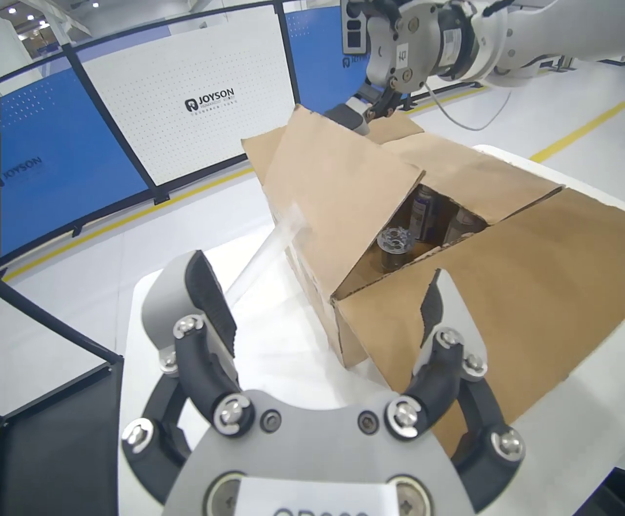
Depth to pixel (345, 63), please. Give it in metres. 2.17 metres
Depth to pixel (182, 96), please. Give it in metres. 1.79 metres
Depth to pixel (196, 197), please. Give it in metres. 2.04 metres
